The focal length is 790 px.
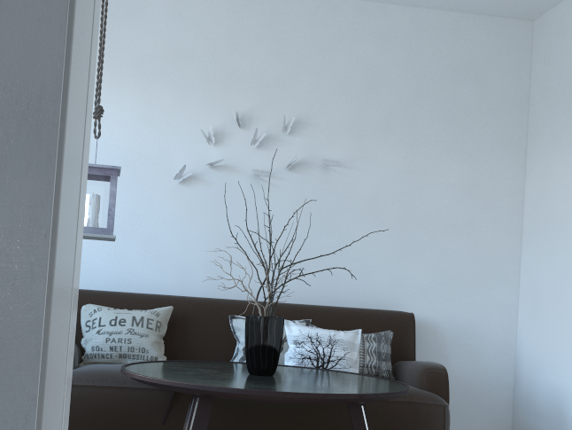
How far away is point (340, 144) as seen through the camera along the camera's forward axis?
5.07 m

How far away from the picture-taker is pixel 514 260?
17.0 ft

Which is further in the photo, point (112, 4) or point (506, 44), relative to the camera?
point (506, 44)

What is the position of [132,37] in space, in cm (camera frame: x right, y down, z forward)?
(-95, -109, 490)

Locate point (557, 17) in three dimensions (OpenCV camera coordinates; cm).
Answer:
(169, -122, 507)

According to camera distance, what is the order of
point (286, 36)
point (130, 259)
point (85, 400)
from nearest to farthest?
point (85, 400) < point (130, 259) < point (286, 36)

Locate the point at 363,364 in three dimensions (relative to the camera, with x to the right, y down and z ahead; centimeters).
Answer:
(44, 85, 445)

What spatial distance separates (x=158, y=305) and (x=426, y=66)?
91.4 inches

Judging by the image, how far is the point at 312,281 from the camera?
4.94 m

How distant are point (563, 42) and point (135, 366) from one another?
3.28 meters

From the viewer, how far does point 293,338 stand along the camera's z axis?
4.36 m

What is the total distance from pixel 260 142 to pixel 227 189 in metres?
0.37

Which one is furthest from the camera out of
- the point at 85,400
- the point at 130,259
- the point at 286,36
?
the point at 286,36

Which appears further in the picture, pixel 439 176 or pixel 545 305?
pixel 439 176

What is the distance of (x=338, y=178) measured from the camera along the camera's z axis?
5043mm

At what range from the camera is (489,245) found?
517cm

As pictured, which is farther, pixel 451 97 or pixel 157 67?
pixel 451 97

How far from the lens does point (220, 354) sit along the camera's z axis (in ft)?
14.8

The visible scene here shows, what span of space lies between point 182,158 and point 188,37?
29.8 inches

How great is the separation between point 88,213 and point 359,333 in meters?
1.80

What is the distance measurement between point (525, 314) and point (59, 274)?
4.59m

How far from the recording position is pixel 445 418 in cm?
405

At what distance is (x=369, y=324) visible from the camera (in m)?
4.72
